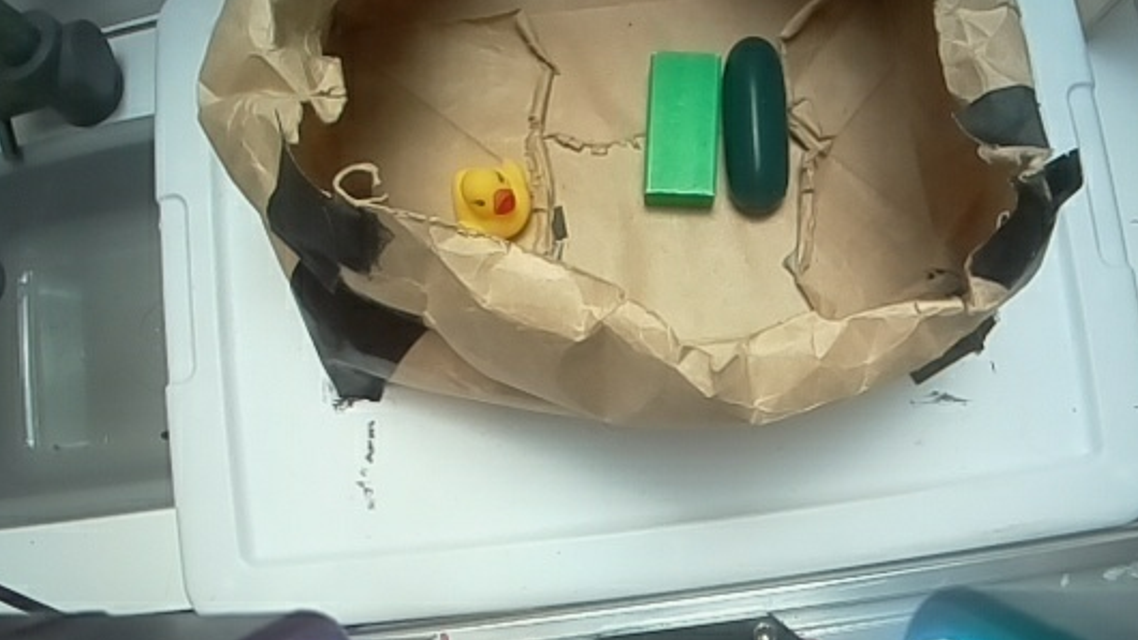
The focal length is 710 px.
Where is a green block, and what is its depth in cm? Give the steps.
Position in the image: (686, 78)
Opposite edges: (679, 204), (687, 54)
Size in pixels = sqrt((687 - 679)^2 + (204 - 54)^2) = 150 px
Real size ≈ 6.3 cm
Depth = focal length * real size / size in pixels = 710 * 6.3 / 150 = 29.8 cm
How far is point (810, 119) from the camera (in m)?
0.293
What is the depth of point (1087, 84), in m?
0.285
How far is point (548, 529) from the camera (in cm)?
28.8
